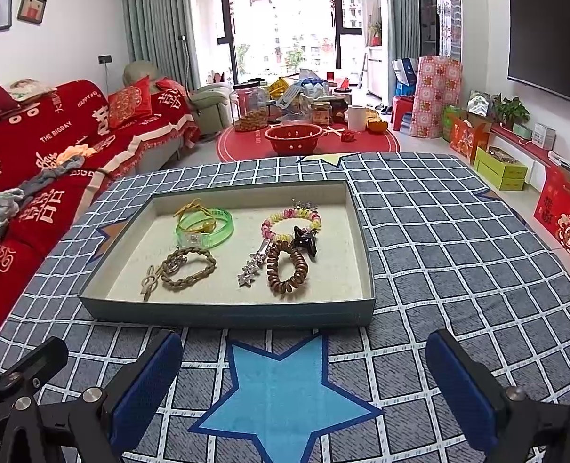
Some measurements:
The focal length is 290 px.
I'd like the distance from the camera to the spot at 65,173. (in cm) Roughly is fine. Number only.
103
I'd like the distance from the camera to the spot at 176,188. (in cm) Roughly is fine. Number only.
50
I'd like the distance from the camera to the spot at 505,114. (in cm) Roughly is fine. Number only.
167
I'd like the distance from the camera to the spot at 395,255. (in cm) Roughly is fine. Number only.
30
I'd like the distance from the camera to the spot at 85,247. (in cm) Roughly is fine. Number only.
38
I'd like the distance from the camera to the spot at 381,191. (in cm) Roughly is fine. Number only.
42
